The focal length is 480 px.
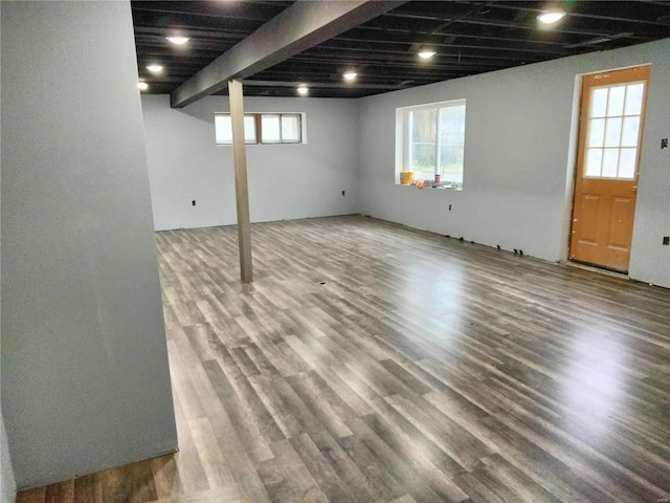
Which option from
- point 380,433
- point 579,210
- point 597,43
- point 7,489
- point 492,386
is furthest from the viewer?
point 579,210

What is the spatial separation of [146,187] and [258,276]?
3.54 meters

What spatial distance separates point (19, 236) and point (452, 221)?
21.8ft

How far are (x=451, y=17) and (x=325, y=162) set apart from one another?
6.47 metres

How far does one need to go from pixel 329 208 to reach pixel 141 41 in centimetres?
634

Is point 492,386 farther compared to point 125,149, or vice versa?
point 492,386

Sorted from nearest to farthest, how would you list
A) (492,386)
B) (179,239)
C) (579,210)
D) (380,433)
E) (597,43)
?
(380,433) < (492,386) < (597,43) < (579,210) < (179,239)

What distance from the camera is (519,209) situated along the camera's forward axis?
6.58 metres

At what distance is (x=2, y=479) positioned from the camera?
1.91 m

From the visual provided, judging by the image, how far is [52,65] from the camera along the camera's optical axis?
2000 millimetres

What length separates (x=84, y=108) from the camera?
207 centimetres

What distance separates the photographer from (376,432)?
257 centimetres

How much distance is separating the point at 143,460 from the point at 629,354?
3226 mm

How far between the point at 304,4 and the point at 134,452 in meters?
2.84

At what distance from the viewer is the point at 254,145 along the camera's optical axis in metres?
9.39

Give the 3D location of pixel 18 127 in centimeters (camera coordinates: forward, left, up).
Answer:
(198, 130, 51)

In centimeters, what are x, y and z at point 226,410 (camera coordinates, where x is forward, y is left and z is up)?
(281, 63, -92)

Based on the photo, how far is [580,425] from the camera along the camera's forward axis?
2.60 m

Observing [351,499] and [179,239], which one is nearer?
[351,499]

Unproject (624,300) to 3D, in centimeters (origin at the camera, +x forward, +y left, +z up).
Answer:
(461, -276, -46)

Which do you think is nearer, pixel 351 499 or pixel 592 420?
pixel 351 499

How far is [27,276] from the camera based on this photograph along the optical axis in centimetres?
208

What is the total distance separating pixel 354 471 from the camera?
2271 millimetres
